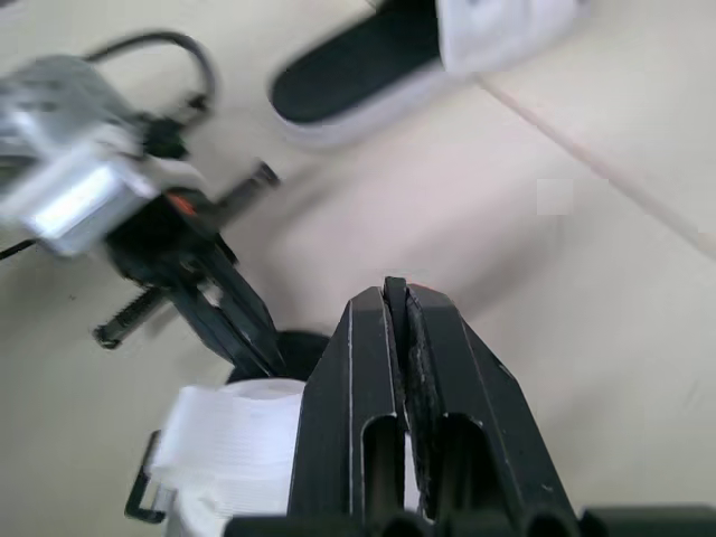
From the camera's viewpoint, the closer of the point at column 323, row 403 and the point at column 116, row 135 is the point at column 323, row 403.
From the camera's viewpoint, the closer of the point at column 145, row 514 and the point at column 458, row 74 is the point at column 145, row 514.
From the camera's viewpoint, the closer of the point at column 465, row 336 and the point at column 200, row 114 is the point at column 465, row 336.
The vector from the point at column 145, row 514 to the point at column 300, row 212 has a length of 0.18 m.
The point at column 300, row 212 has a depth from the camera of 0.28 m.
A string stretched from the point at column 465, row 336 to the point at column 458, row 74 would measure 0.27 m.
